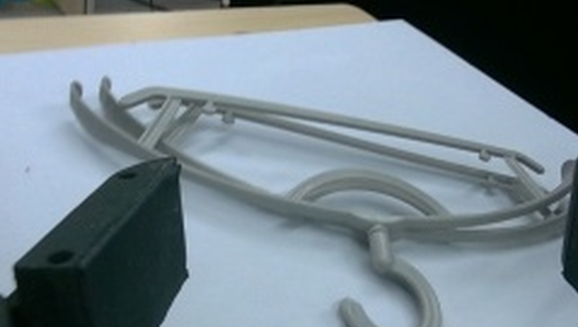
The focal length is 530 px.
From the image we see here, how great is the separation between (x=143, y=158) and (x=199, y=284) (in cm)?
10.4

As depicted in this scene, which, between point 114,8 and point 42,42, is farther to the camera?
point 114,8

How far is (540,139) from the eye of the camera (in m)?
0.544

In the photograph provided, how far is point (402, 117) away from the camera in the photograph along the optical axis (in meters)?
0.503

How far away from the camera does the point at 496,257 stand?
1.234 ft

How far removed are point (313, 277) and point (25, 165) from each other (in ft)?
0.625

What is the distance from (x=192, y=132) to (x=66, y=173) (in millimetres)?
99

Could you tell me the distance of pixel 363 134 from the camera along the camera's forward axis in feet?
1.529

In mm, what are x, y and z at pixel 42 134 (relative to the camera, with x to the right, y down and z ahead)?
(-163, -20, 362)

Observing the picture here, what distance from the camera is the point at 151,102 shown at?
395mm

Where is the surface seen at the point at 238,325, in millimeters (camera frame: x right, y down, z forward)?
(-26, 86, 284)

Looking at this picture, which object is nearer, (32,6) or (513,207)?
(513,207)

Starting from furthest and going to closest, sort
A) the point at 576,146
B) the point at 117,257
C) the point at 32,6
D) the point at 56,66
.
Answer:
the point at 32,6, the point at 576,146, the point at 56,66, the point at 117,257

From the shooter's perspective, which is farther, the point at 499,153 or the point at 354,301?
the point at 499,153

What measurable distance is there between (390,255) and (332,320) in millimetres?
60

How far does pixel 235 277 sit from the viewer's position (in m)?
0.308

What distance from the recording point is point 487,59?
1.128m

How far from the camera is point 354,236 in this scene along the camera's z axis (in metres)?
0.359

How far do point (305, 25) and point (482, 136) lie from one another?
27.4 cm

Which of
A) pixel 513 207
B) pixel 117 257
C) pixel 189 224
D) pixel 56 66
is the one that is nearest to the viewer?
pixel 117 257

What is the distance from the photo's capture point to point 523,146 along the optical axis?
0.521 meters

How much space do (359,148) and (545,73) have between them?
0.774 meters

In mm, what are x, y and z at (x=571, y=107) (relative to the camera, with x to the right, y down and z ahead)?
(572, -112, 1008)
